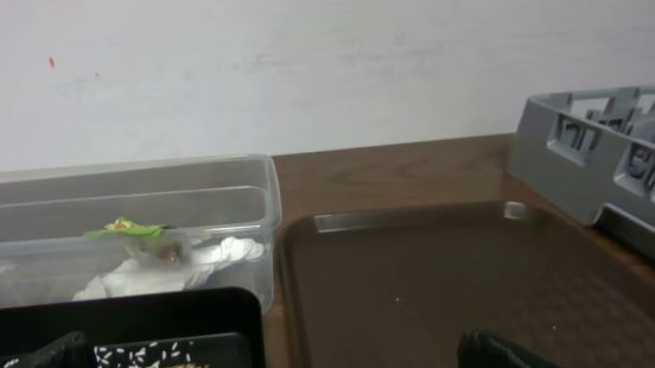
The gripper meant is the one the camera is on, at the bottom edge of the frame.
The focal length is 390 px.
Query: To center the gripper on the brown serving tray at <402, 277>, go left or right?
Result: Right
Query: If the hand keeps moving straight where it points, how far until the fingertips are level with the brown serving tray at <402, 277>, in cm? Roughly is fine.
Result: About 23 centimetres
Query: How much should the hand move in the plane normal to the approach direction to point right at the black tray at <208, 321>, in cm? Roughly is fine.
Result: 5 centimetres to the left / 14 centimetres down
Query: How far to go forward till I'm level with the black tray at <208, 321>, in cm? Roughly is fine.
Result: About 17 centimetres
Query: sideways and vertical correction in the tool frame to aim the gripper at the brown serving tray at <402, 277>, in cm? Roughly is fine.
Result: 12 centimetres to the right / 14 centimetres down
